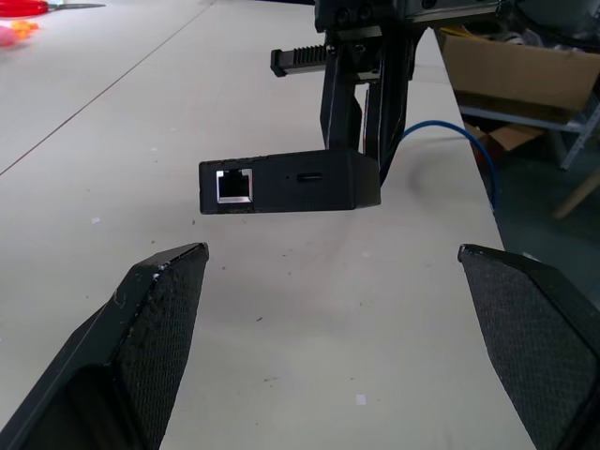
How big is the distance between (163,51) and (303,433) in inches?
19.48

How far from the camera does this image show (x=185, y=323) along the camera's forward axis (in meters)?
0.08

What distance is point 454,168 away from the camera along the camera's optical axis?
0.32 metres

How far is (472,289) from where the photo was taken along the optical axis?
0.10 m

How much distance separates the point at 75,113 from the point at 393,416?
0.38m

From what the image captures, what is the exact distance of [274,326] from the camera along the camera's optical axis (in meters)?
0.20

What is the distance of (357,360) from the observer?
0.18 metres

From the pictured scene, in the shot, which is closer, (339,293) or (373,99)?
(373,99)

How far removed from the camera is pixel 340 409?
0.547 feet

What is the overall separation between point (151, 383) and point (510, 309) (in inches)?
2.88

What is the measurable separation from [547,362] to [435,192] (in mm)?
236

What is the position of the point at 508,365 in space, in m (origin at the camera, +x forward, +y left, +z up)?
(0.079, -0.045, -0.030)

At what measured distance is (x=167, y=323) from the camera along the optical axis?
0.07 meters

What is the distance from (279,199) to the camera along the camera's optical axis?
12.8 cm

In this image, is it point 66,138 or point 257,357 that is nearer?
point 257,357

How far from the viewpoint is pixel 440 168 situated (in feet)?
1.04

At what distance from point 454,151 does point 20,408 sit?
35.1cm

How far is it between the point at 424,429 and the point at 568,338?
0.12 metres

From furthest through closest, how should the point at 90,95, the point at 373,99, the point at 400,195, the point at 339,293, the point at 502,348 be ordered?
1. the point at 90,95
2. the point at 400,195
3. the point at 339,293
4. the point at 373,99
5. the point at 502,348

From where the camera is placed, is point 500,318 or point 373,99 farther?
point 373,99

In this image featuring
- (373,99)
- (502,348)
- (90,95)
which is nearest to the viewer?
(502,348)

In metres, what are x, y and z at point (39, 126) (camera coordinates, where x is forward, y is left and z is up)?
(0.342, 0.243, 0.095)

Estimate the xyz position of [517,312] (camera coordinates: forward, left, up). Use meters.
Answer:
(0.075, -0.045, -0.018)
